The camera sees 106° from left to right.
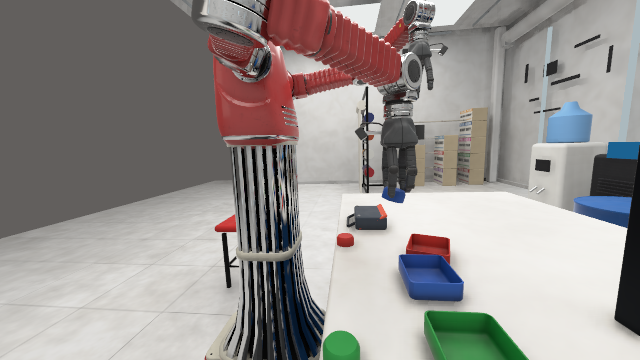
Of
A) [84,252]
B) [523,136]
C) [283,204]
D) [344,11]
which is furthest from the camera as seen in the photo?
[523,136]

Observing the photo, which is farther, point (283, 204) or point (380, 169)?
point (380, 169)

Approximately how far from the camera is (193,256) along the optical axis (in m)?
2.364

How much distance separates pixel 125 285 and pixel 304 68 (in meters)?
5.808

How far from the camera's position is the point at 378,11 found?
4668 millimetres

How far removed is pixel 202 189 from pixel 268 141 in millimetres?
6287

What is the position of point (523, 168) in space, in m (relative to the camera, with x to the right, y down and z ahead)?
(4.337, -0.245, 5.180)

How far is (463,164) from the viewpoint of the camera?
19.155ft

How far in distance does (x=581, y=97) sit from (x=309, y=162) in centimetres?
527.1

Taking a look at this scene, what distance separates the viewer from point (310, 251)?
237.9 centimetres

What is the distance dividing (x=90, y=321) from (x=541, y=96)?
6942mm

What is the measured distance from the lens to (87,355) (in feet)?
4.093

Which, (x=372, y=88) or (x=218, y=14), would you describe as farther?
(x=372, y=88)

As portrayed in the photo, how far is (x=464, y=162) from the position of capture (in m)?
5.786

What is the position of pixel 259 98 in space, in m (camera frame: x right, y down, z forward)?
(-0.185, -0.249, 0.741)

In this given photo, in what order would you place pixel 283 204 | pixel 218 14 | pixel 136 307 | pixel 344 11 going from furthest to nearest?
pixel 344 11
pixel 136 307
pixel 283 204
pixel 218 14

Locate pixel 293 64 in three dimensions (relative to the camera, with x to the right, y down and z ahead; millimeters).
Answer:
(-682, -2974, 6258)

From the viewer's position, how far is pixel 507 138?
18.644 ft

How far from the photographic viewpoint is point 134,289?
1832 millimetres

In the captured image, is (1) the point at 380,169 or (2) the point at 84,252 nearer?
(2) the point at 84,252

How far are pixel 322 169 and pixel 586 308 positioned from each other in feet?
20.354

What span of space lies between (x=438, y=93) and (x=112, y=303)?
677.9cm

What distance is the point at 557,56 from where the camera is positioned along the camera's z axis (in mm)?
4289
